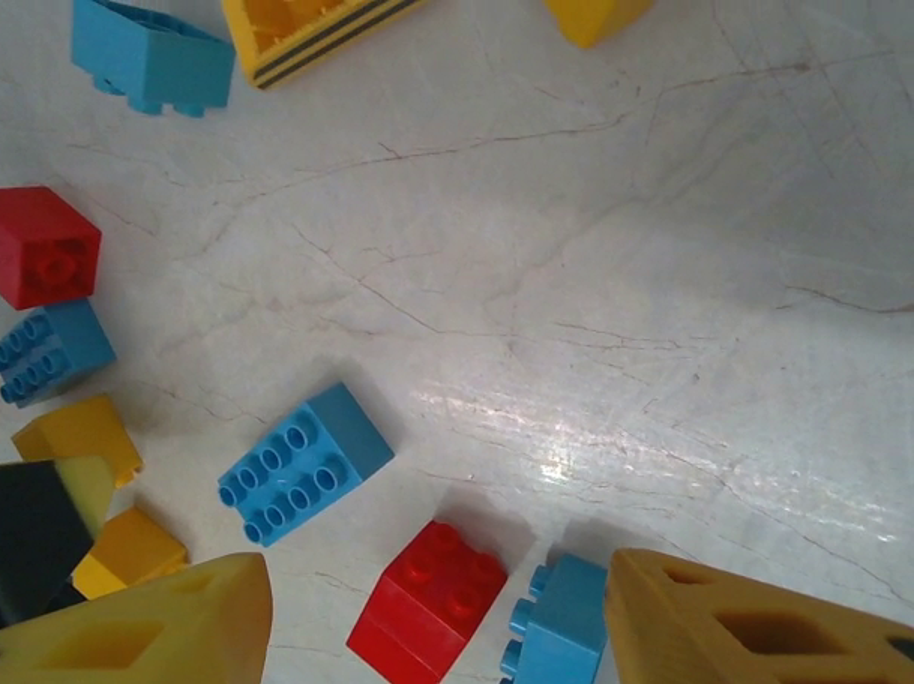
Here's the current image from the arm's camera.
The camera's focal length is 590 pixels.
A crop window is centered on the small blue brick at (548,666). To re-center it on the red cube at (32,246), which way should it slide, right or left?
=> Left.
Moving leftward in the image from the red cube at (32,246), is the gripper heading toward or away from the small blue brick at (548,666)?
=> Away from.
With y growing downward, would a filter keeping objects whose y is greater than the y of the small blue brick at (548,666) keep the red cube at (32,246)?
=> No.
